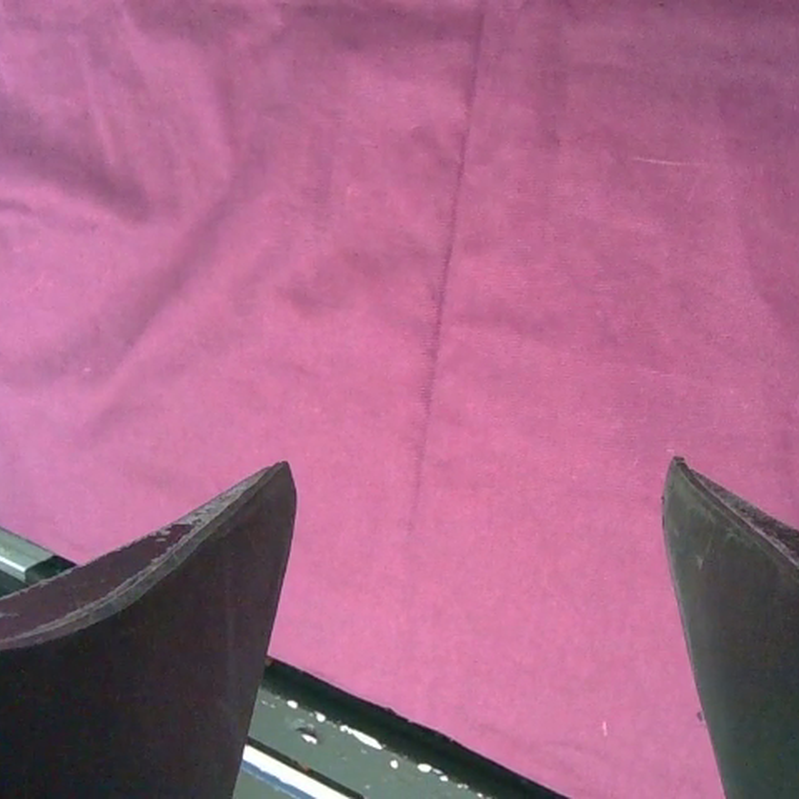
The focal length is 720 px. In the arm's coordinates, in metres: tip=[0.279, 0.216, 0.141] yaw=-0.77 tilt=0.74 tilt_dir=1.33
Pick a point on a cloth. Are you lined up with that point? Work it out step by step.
Cloth: pixel (465, 250)
Going straight down, the gripper lands at: (625, 359)
Gap right in the picture ≈ -0.064 m
Gap up in the picture ≈ 0.037 m
Picture right, in the arm's axes = (cos(yaw), sin(yaw)) = (cos(-0.77), sin(-0.77)) = (0.718, -0.696)
Picture up, in the arm's axes = (-sin(yaw), cos(yaw)) = (0.696, 0.718)
Move = gap right × picture right + gap up × picture up = -0.064 × (0.718, -0.696) + 0.037 × (0.696, 0.718) = (-0.020, 0.071) m
Target = tip + move = (0.279, 0.216) + (-0.020, 0.071) = (0.259, 0.287) m
Distance to move = √((-0.020)² + 0.071²) = 0.074 m
Lined up (within 0.02 m)? 0.074 ≥ 0.02, so no
